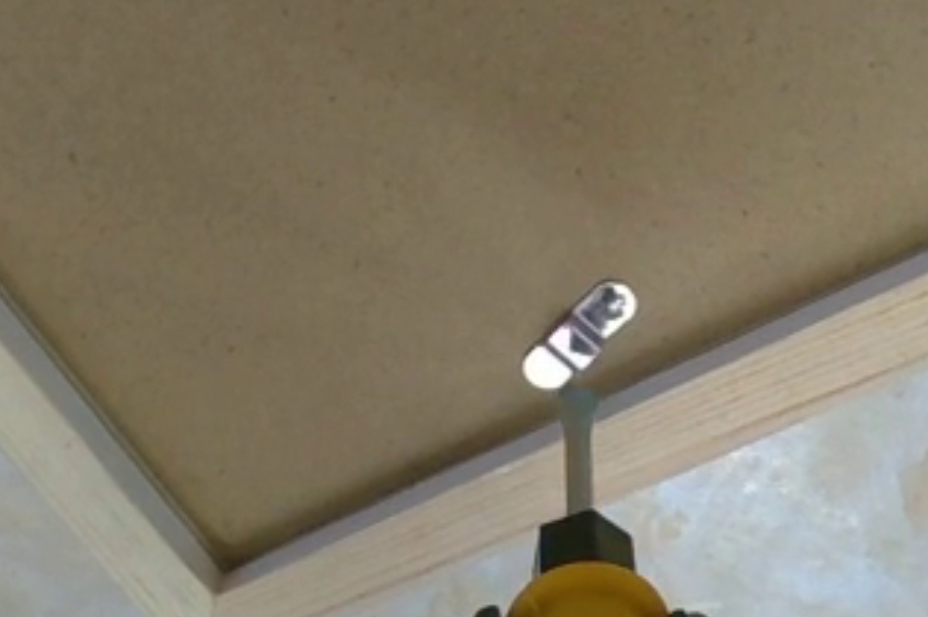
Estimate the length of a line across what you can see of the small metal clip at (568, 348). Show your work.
True span: about 2.3 cm
Edges: (534, 383), (629, 287)
Span in the image = sqrt((629 - 534)^2 + (383 - 287)^2) = 135 px
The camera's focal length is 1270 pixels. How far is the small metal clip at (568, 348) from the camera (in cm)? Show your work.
Distance from the camera = focal length * true span / span in the image = 1270 * 2.3 / 135 = 21.6 cm
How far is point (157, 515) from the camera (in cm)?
22.5
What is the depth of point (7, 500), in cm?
24.6
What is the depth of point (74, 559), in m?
0.252
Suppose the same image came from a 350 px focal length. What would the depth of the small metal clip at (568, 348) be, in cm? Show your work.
Distance from the camera = focal length * true span / span in the image = 350 * 2.3 / 135 = 6.0 cm
